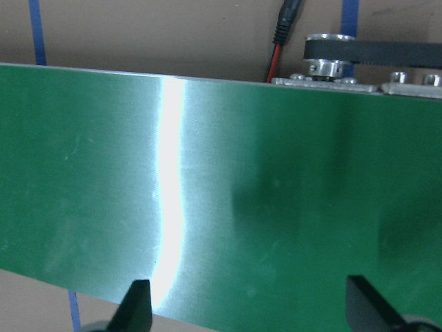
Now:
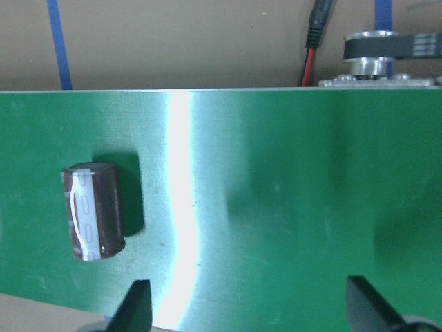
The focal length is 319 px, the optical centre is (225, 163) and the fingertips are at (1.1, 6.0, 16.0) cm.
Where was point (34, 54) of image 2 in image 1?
[11, 25]
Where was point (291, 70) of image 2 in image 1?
[259, 64]
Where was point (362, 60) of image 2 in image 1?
[319, 61]
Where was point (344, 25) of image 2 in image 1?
[312, 25]
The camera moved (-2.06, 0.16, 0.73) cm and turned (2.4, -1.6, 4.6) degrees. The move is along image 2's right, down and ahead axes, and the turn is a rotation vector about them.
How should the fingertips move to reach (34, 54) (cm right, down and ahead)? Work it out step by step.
In image 1: (11, 25)
Lens distortion: small, but the shift is too small to rely on once the turn is undone
Depth ≈ 27.0 cm
Right of the camera = (x - centre x) * depth / focal length = (34 - 225) * 27.0 / 319 = -16.2 cm
Down from the camera = (y - centre y) * depth / focal length = (54 - 163) * 27.0 / 319 = -9.2 cm
From the fingertips = (right, down, depth) - fingertips = (-16.2, -9.2, 27.0) - (1.1, 6.0, 16.0) = (-17.3, -15.2, 11.0) cm
Is that point where the fingertips would close? no
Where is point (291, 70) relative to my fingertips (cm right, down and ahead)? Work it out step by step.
In image 1: (259, 64)
Lens distortion: small
Corrected for the turn = (259, 64) rotated by (-2.4, 1.6, -4.6) degrees = (260, 75)
Parallax in x = 260 - 291 = -31 px
Pixels from centre = 260 - 225 = 35 px
Depth = (focal length * move right - pixels from centre * move ahead) / parallax = (319 * (-2.06) - 35 * 0.73) / (-31) = (-657.14 - 25.55) / (-31) = -682.69 / (-31) = 22.0 cm
Right of the camera = (x - centre x) * depth / focal length = (291 - 225) * 22.0 / 319 = 4.6 cm
Down from the camera = (y - centre y) * depth / focal length = (70 - 163) * 22.0 / 319 = -6.4 cm
From the fingertips = (right, down, depth) - fingertips = (4.6, -6.4, 22.0) - (1.1, 6.0, 16.0) = (3.5, -12.4, 6.0) cm
Is that point where the fingertips would close? no
